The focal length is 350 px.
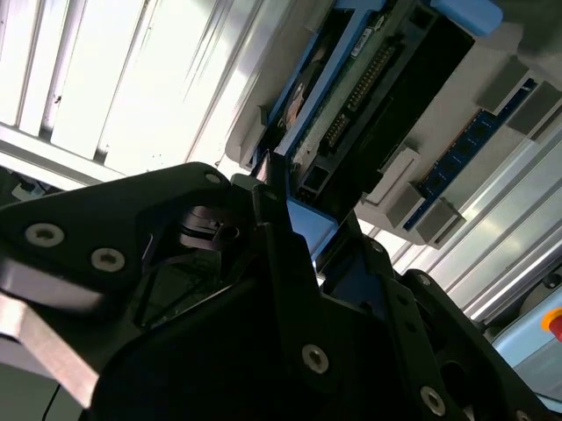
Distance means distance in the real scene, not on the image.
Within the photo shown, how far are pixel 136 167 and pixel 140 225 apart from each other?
208 mm

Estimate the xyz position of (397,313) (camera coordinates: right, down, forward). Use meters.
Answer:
(0.031, 0.028, 0.091)

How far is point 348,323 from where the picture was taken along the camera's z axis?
0.088m

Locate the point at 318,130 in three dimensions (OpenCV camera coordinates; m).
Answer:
(0.015, -0.031, 0.137)

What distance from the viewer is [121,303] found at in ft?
0.223

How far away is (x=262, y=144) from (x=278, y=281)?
6.06 inches

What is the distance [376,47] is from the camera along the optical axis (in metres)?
0.115

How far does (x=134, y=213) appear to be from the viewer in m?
0.084

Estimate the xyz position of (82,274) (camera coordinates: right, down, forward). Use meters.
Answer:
(-0.037, 0.012, 0.065)

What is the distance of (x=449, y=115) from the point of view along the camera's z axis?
26.1 centimetres

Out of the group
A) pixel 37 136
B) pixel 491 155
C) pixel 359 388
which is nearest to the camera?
pixel 359 388

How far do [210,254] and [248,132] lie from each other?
0.462 feet

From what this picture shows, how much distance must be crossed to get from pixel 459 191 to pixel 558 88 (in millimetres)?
100

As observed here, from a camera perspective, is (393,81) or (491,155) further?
(491,155)

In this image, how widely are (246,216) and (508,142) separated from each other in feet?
0.868

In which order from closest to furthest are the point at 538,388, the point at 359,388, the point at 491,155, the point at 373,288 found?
the point at 359,388
the point at 373,288
the point at 491,155
the point at 538,388

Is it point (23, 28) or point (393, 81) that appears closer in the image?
point (393, 81)

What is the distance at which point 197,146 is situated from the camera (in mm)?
271

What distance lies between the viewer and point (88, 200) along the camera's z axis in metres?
0.081

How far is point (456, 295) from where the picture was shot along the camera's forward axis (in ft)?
1.239

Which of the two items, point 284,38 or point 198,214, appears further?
point 284,38

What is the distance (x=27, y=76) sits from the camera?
0.235 m

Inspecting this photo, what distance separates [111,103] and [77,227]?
0.208 metres
